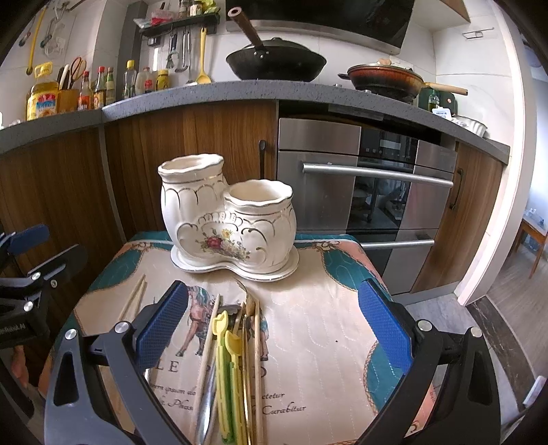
**Tell me how far into the scene pixel x=205, y=168 sits, measured from the camera.
(A) 5.3 cm
(B) 21.4 cm
(C) 2.6 cm
(D) 10.7 cm**
B

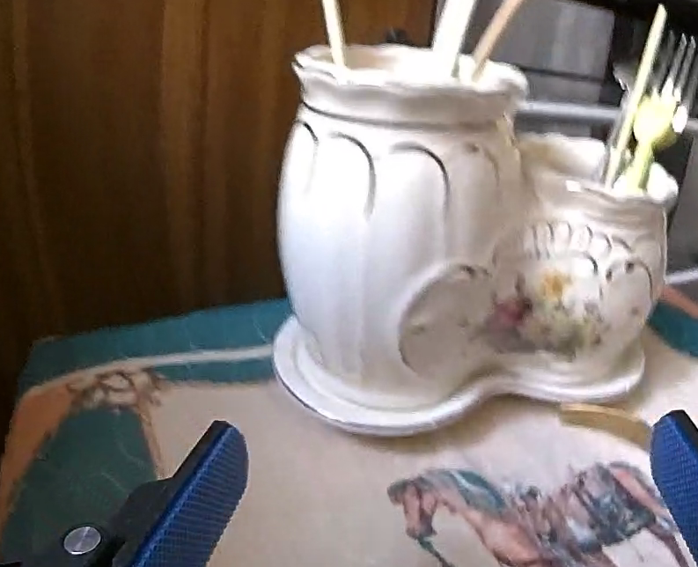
**Tell me how far into the scene pixel x=74, y=371 sits, measured from the camera.
(A) 24.9 cm
(B) 13.6 cm
(C) 45.6 cm
(D) 83.5 cm**
A

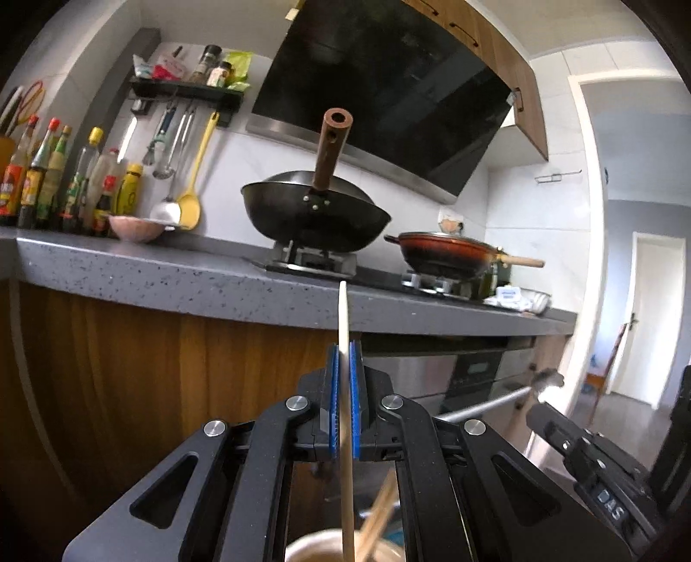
**Tell me how far into the scene pixel x=228, y=431 sits, measured from the camera.
(A) 6.7 cm
(B) 10.2 cm**
A

